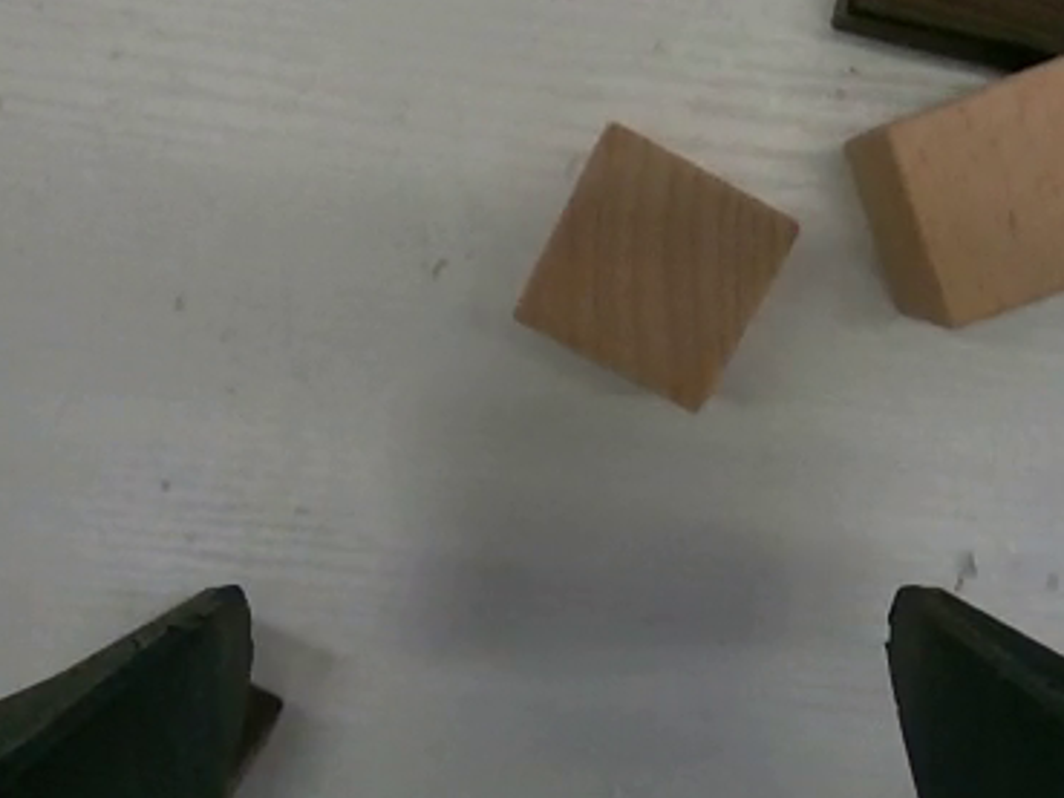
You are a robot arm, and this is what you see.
<question>Numbering them 1 and 2 from the left in this photo, which gets number 1, the light tan block near 661,260 or the small light tan cube near 1002,194?
1) the light tan block 2) the small light tan cube</question>
<answer>1)</answer>
<question>From the camera's viewpoint, on which side of the small light tan cube near 1002,194 is the light tan block near 661,260 not located: right or left?
1) left 2) right</question>
<answer>2)</answer>
